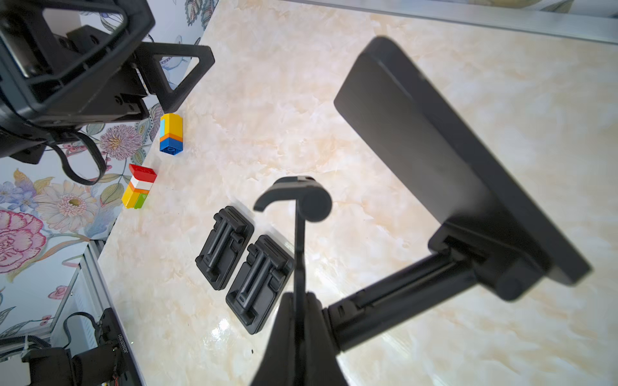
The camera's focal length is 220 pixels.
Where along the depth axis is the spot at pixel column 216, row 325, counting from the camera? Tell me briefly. Estimated at 0.346 meters.
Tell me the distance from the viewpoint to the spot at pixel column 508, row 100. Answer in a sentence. I'd estimate 0.220 meters.
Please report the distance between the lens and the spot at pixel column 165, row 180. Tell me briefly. About 0.475 meters.
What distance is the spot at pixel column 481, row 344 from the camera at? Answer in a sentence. That's 0.200 meters.
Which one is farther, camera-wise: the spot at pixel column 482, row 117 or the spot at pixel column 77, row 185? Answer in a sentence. The spot at pixel column 77, row 185 is the more distant one.
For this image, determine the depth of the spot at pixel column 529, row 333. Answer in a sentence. The spot at pixel column 529, row 333 sits about 0.187 meters away.
